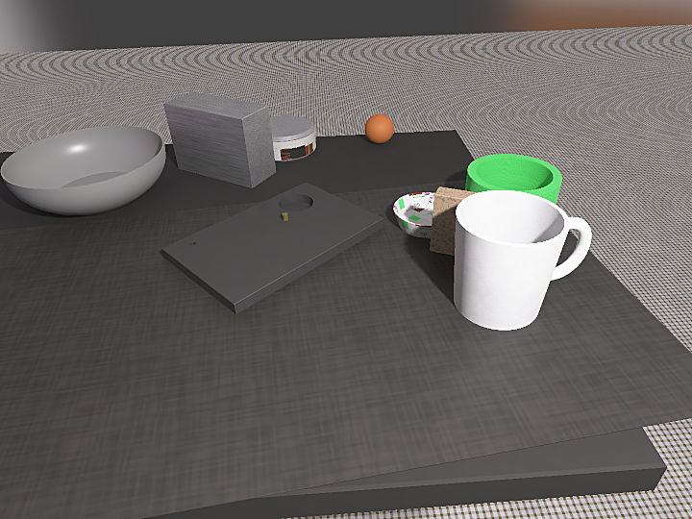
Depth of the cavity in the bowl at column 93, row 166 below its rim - 4.9 centimeters
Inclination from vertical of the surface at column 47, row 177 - 47°
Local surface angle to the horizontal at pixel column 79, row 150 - 62°
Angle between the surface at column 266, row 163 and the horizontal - 90°
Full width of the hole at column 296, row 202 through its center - 3.8 centimeters
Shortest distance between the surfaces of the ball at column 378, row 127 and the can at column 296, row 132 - 6.8 centimeters
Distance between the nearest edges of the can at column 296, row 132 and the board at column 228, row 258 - 8.1 centimeters
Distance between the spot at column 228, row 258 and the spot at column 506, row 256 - 25.0 centimeters
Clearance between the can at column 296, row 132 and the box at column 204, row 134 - 1.9 centimeters
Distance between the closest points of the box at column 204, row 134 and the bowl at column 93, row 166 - 1.5 centimeters
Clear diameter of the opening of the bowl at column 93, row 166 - 16.8 centimeters
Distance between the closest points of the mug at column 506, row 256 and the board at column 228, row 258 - 11.1 centimeters
